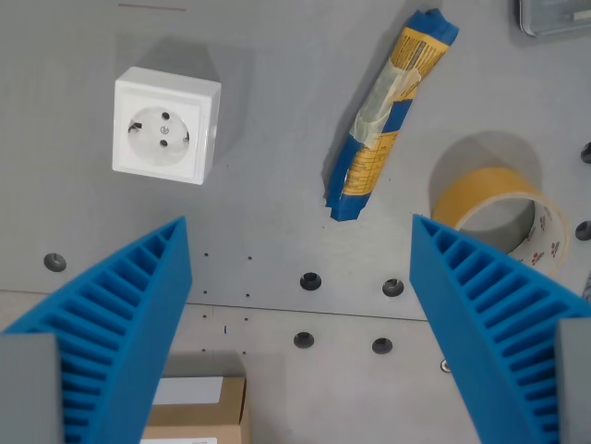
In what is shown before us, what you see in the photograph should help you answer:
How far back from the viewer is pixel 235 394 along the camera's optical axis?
0.489 meters

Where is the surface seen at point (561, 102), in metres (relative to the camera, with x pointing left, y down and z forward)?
(-0.191, -0.090, 0.408)

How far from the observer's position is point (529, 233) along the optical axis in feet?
1.483

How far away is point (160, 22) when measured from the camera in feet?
1.253

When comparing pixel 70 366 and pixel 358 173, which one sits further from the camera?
pixel 358 173

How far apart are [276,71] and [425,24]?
105 millimetres

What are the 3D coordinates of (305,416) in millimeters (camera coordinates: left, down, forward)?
(-7, 182, 539)

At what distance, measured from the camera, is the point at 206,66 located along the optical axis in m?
0.395

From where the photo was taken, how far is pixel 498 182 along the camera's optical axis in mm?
405

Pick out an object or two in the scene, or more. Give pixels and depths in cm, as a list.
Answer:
- tape roll (503, 208): 44.4 cm
- blue bag (388, 111): 37.6 cm
- grey worktop (268, 120): 41.2 cm
- white wall socket (166, 125): 37.9 cm

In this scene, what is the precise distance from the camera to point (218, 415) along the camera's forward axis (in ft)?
1.527

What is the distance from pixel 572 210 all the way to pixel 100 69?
374 mm

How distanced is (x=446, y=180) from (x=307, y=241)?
11.9cm

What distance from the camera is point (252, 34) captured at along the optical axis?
1.265 feet

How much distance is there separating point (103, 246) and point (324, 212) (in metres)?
0.182

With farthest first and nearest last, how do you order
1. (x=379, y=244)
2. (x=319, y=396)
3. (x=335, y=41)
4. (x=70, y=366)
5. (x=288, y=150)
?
(x=319, y=396), (x=379, y=244), (x=288, y=150), (x=335, y=41), (x=70, y=366)

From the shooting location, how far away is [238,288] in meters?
0.475

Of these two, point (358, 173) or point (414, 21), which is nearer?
point (414, 21)
